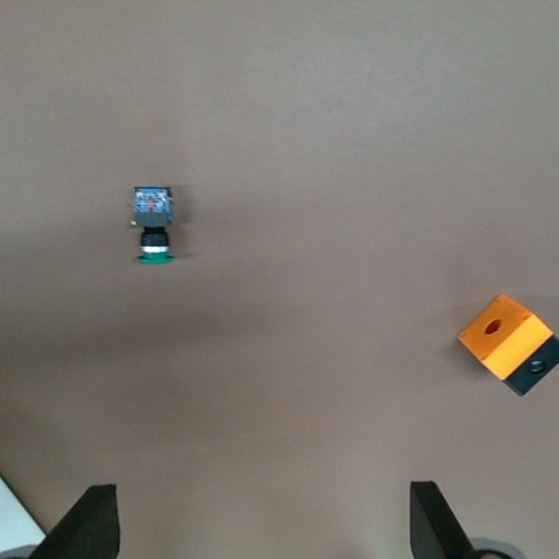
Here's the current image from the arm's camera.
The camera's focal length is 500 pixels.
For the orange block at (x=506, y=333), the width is 7 centimeters.
